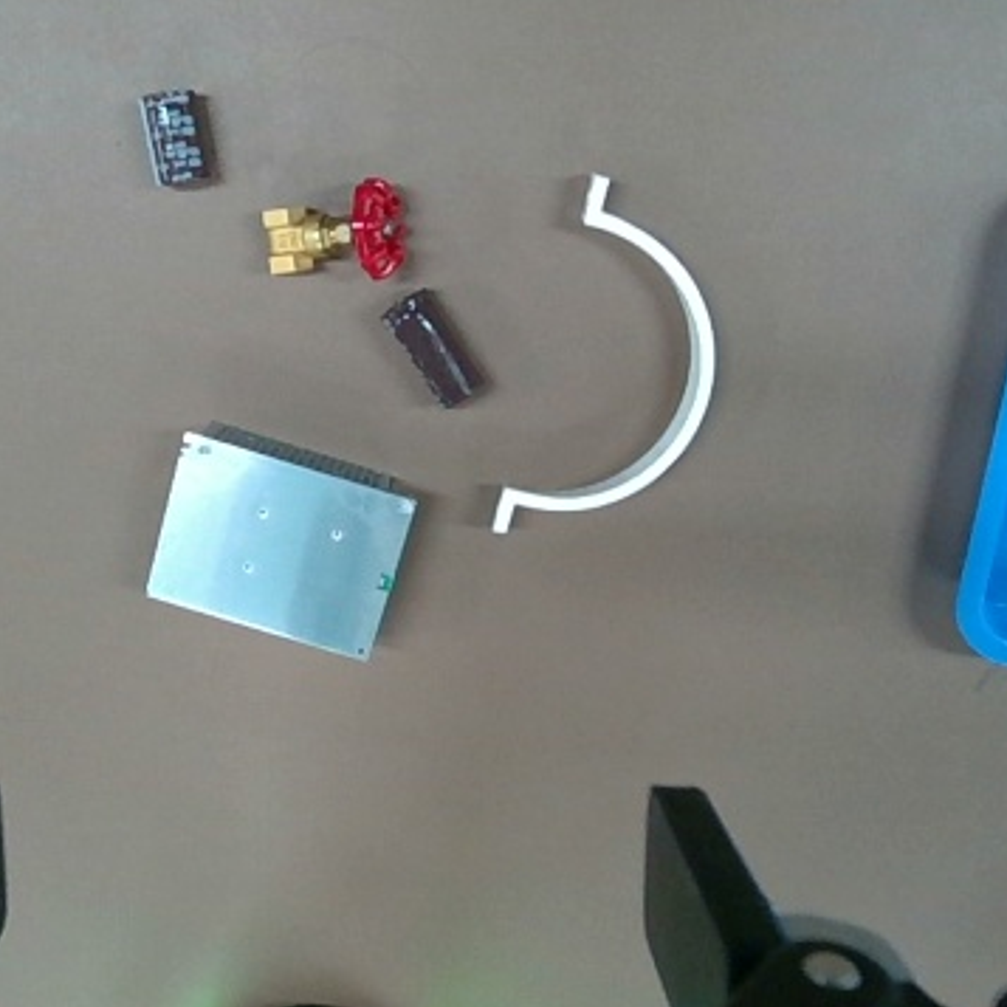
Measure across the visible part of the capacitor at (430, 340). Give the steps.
Actual size ≈ 6.6 cm
Opposite edges: (403, 295), (468, 401)
Size in pixels = √((468 - 403)² + (401 - 295)²) = 124 px
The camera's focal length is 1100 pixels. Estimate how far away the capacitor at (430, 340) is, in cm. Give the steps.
Distance = focal length × actual size / size in pixels = 1100 × 6.6 / 124 = 58.5 cm
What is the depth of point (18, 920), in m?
0.702
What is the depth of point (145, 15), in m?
0.580
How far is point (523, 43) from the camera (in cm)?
57.0
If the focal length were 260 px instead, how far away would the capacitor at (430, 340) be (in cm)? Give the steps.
Distance = focal length × actual size / size in pixels = 260 × 6.6 / 124 = 13.8 cm
